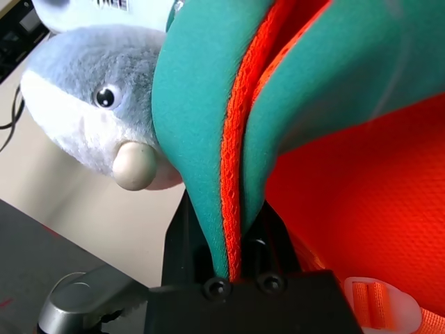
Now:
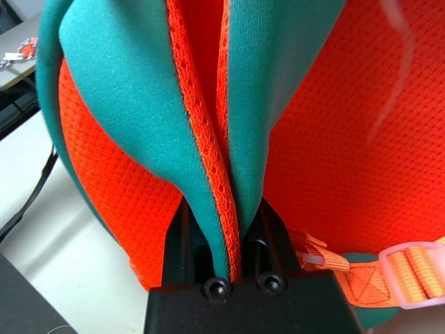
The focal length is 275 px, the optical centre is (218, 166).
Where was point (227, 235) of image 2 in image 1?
moved
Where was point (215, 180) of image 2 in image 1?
moved
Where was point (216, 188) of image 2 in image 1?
moved
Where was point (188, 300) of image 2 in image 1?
on the gripper
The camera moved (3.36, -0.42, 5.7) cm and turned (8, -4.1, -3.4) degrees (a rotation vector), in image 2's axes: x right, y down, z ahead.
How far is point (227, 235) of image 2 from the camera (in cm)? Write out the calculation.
Same point in image 1: it moved, so can't triangulate
Estimated depth ~ 8.0 cm
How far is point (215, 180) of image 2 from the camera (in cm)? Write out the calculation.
Same point in image 1: it moved, so can't triangulate
Estimated depth ~ 7.6 cm
